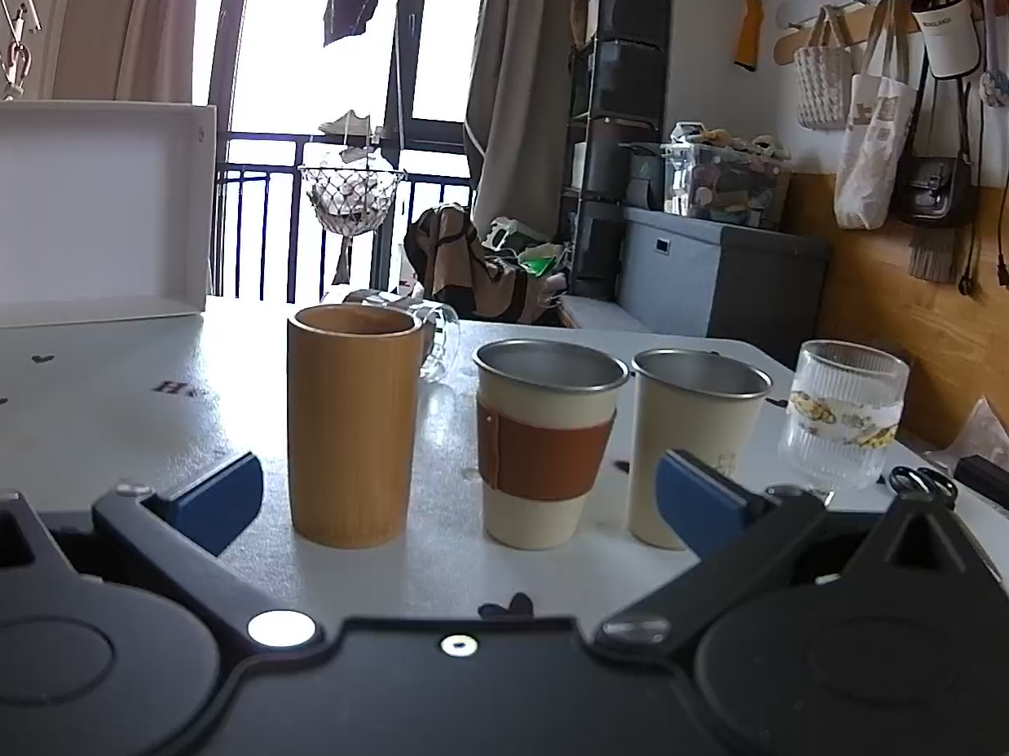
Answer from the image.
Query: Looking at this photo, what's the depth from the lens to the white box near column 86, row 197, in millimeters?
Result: The depth is 684 mm.
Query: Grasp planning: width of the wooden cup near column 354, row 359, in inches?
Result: Close to 2.6 in.
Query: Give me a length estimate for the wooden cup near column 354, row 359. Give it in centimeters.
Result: My estimate is 13.4 cm.
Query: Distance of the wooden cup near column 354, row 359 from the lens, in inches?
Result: It's roughly 11.1 in from the lens.
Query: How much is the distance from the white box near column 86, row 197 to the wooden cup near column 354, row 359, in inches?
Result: I'd say 24.7 in.
